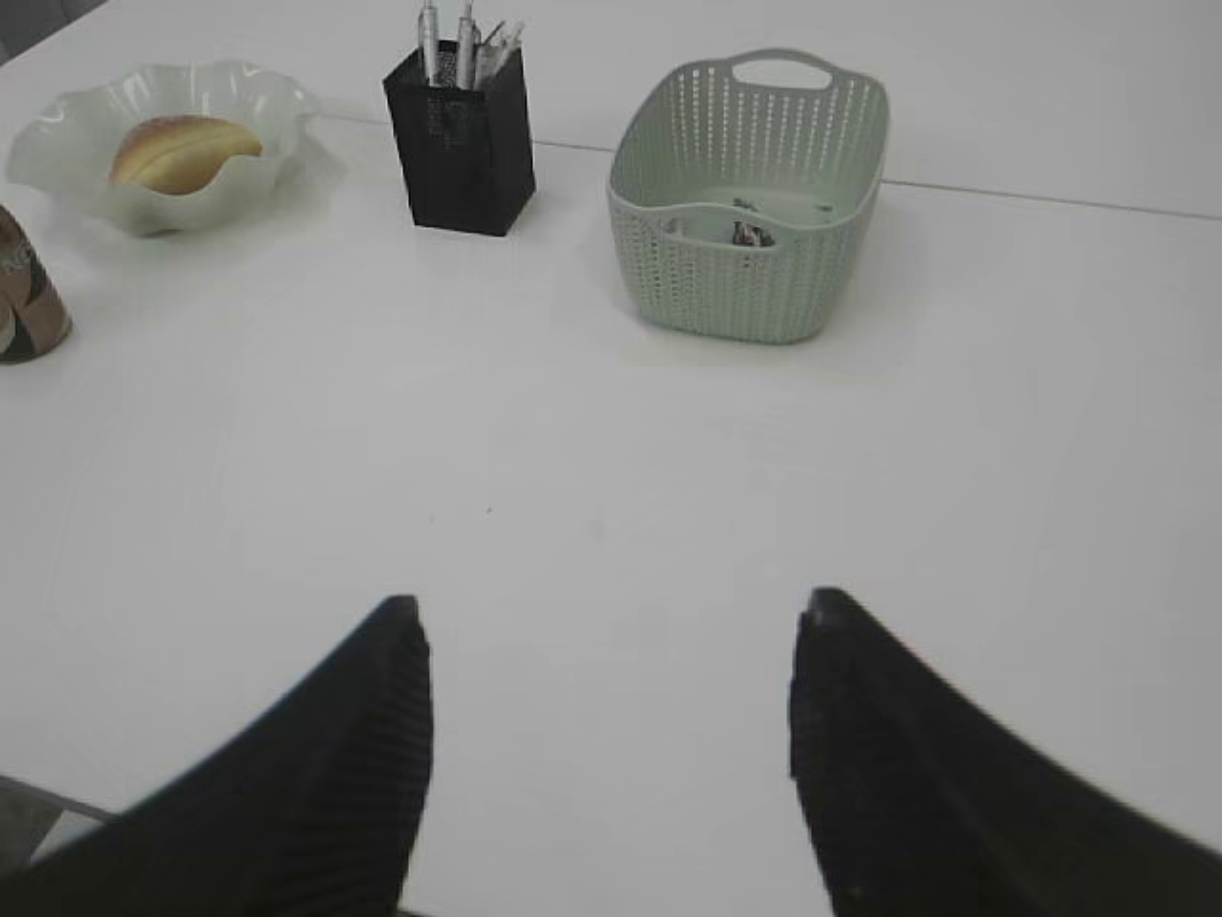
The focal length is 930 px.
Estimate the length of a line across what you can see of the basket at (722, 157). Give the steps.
Physical size: about 16.0 cm
Opposite edges: (615, 161), (868, 220)
Size in the image = sqrt((868 - 615)^2 + (220 - 161)^2) = 260 px
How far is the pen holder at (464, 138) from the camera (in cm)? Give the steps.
Physical size: about 13.2 cm
Opposite edges: (449, 42), (470, 232)
Size in the image = sqrt((470 - 449)^2 + (232 - 42)^2) = 191 px
Depth = focal length * physical size / size in the image = 930 * 13.2 / 191 = 64.3 cm
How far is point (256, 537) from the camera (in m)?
0.478
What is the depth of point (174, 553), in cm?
47.3
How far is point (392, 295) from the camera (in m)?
0.627
